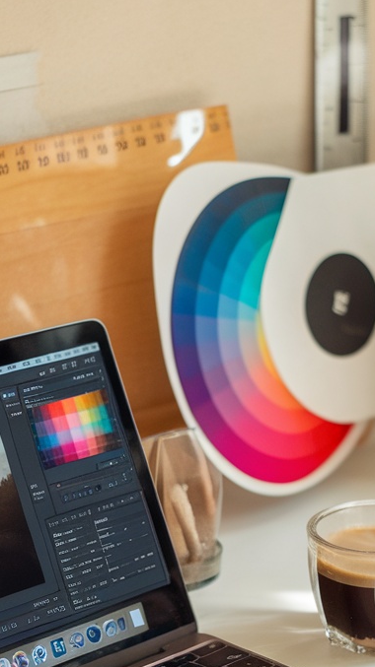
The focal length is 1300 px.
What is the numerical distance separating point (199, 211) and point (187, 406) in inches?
6.6

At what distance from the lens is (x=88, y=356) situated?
91 cm

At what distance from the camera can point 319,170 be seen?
1.29 metres

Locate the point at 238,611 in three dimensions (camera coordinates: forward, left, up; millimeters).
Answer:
(946, -37, -205)

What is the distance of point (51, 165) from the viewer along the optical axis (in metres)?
1.06

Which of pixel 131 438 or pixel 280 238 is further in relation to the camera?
pixel 280 238

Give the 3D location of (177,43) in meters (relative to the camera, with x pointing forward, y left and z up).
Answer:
(1.16, 0.01, 0.25)

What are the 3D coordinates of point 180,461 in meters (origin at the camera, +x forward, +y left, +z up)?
(1.01, 0.01, -0.10)

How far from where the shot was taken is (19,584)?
2.75 ft

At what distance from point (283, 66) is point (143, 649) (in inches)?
24.0

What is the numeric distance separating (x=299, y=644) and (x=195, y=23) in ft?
1.85

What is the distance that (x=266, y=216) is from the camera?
3.78 feet

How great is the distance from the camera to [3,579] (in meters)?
0.83

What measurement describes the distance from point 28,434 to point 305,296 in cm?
37

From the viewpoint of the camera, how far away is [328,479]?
1203 millimetres

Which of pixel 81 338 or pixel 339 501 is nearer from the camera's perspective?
pixel 81 338

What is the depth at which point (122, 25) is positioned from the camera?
3.66 ft

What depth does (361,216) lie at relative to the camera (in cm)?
121

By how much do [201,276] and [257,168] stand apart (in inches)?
4.8

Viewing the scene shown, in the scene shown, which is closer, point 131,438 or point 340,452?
point 131,438

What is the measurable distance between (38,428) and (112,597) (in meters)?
0.12
